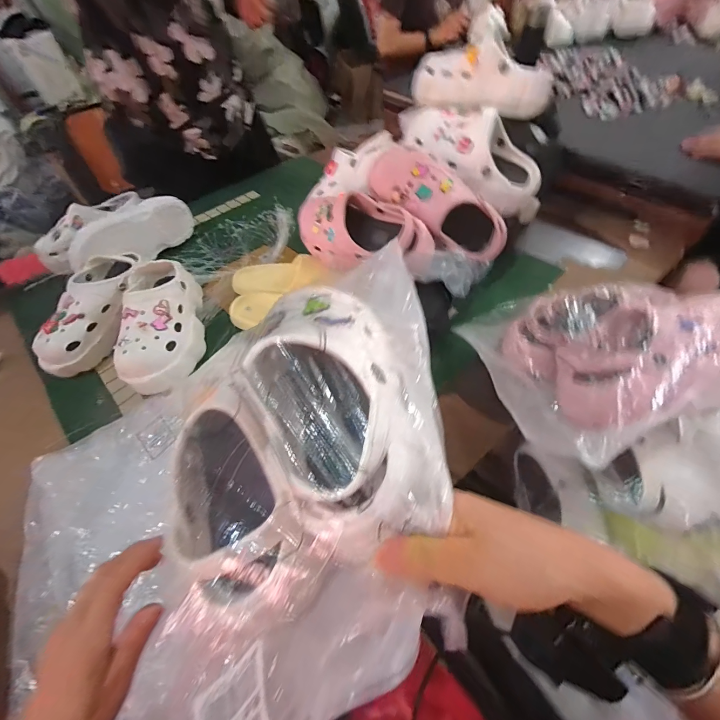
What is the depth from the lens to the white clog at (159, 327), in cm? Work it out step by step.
Edge pixels: (170, 259), (147, 396)
Physical size parallel to the image plane ≈ 24.3 cm
Apparent size = sqrt((170 - 147)^2 + (396 - 259)^2) = 139 px
Focal length ≈ 360 px
Distance from the camera = focal length * physical size / apparent size = 360 * 24.3 / 139 = 62.9 cm
